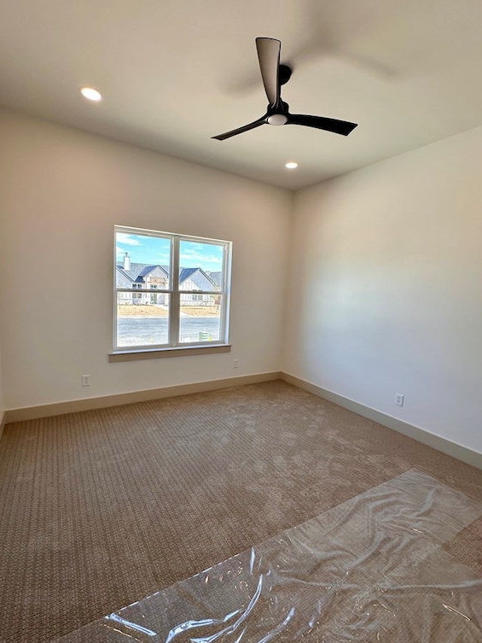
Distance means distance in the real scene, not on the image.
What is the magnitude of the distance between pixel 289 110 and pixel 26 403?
3.58m

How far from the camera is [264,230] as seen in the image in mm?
4212

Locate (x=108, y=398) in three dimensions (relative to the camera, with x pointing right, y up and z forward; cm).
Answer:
(-147, -85, 333)

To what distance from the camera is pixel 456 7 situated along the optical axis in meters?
1.49

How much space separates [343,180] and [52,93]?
3.04 meters

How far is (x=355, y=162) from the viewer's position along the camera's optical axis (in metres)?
3.34

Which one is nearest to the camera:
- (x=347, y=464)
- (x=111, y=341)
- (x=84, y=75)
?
(x=84, y=75)

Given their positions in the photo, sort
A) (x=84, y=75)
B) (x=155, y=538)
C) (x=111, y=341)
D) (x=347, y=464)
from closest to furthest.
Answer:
(x=155, y=538), (x=84, y=75), (x=347, y=464), (x=111, y=341)

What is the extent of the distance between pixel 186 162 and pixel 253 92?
1520 millimetres

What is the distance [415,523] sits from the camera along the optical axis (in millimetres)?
1904

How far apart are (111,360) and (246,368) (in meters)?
1.86

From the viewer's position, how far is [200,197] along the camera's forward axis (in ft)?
12.0

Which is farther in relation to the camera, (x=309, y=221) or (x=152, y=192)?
(x=309, y=221)

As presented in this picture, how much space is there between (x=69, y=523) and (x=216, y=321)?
2733 mm

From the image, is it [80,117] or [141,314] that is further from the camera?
[141,314]

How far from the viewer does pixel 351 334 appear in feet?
12.0

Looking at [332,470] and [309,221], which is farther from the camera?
[309,221]

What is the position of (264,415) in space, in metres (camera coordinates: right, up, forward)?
(0.26, -1.04, 3.35)

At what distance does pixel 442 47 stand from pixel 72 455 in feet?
12.1

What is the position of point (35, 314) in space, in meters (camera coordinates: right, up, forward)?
(-1.99, 0.07, 2.88)

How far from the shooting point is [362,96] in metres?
2.19

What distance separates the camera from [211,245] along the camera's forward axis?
395cm

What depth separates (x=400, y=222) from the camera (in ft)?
10.3
